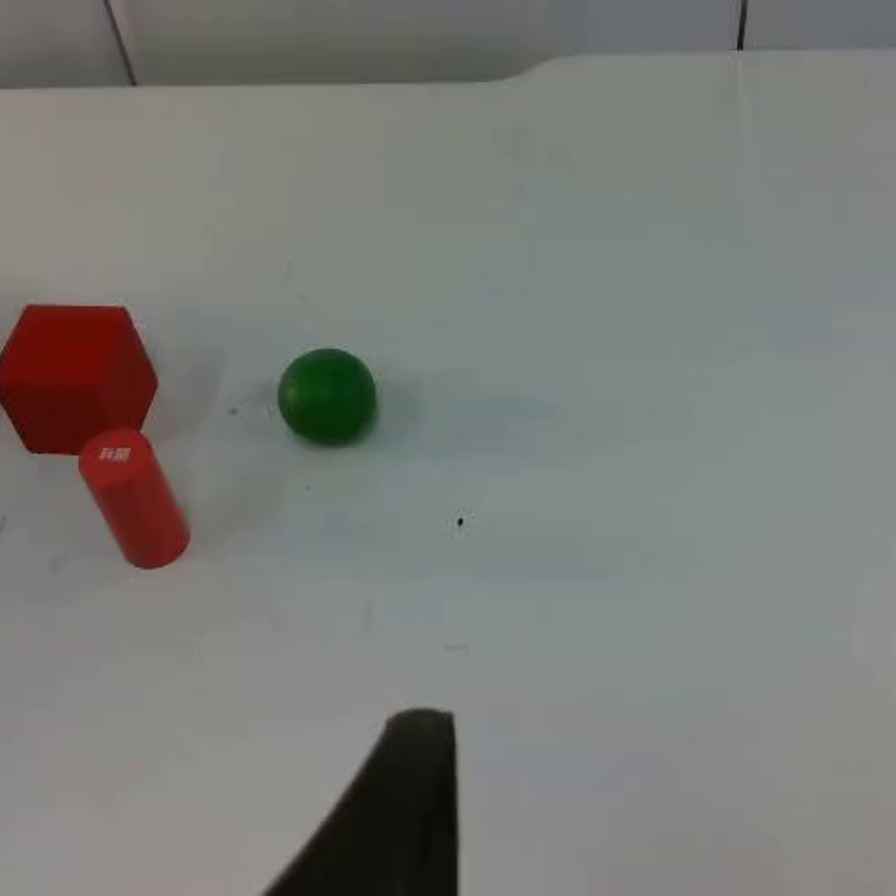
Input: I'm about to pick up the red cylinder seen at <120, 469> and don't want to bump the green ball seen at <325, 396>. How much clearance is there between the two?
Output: 2.4 in.
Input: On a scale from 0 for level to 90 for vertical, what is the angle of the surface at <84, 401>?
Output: 88 deg.
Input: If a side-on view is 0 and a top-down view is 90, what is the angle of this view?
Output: 48 deg.
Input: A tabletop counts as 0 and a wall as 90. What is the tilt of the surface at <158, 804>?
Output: 0 deg.
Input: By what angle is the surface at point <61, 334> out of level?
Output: 1 deg.
